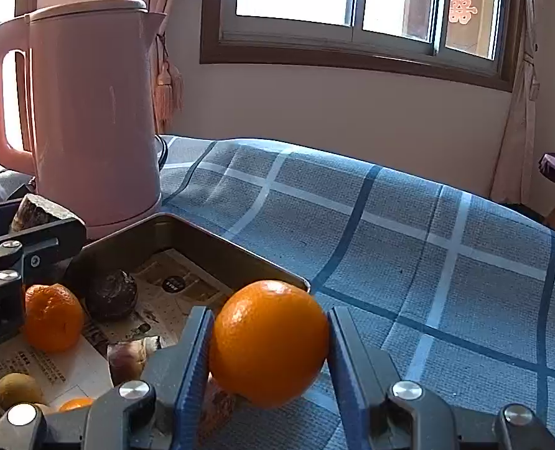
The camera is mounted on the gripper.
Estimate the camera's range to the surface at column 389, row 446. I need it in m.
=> Around 0.064 m.
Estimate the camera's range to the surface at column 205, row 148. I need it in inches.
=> I'd estimate 19.1 in.
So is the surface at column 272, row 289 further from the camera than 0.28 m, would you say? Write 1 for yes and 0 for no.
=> 0
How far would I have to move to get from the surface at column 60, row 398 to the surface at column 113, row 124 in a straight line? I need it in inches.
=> 9.6 in
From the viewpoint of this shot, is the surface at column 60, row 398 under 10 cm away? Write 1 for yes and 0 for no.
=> 0
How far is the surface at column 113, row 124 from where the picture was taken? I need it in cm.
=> Approximately 32.7 cm.
